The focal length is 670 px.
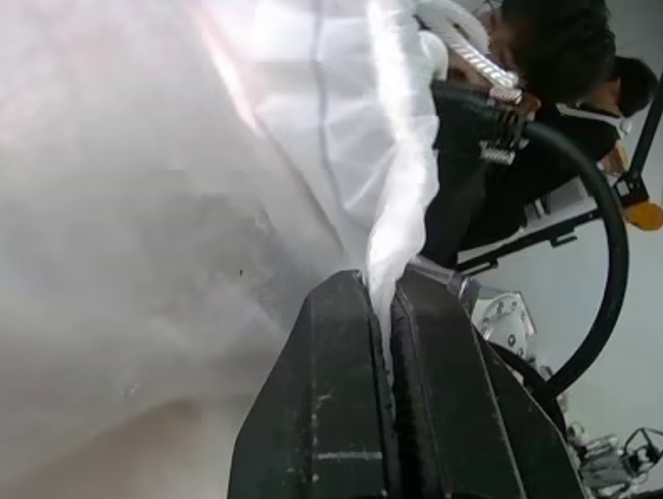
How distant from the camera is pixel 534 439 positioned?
0.066 meters

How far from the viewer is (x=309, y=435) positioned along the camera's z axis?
6.4 cm

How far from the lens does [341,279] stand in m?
0.085

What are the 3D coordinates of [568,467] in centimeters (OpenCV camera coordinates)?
(2.3, 2.1, 6.4)

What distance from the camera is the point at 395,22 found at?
0.333 ft

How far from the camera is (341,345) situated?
2.90 inches

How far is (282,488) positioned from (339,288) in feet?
0.093

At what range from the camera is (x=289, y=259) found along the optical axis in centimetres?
10.2

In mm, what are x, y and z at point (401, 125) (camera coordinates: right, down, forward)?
(10, -18, 95)

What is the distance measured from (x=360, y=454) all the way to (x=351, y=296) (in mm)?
24

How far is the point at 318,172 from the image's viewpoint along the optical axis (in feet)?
0.341

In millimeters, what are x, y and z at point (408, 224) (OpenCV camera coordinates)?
(10, -3, 87)

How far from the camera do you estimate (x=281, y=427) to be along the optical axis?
6.7 cm

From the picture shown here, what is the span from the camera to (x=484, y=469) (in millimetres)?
60
